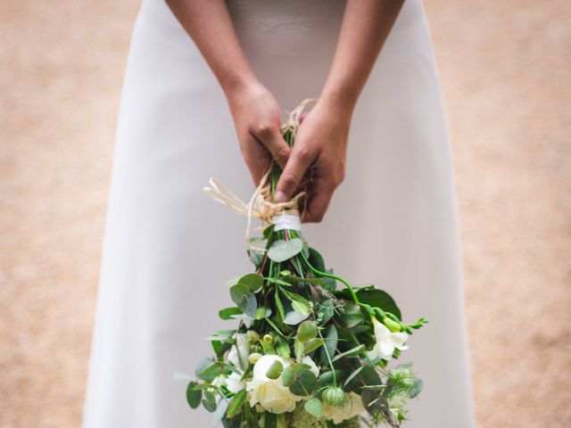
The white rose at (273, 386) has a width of 7.5 cm.
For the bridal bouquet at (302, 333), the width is 23.6 cm.
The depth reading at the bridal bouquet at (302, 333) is 97.0 cm.
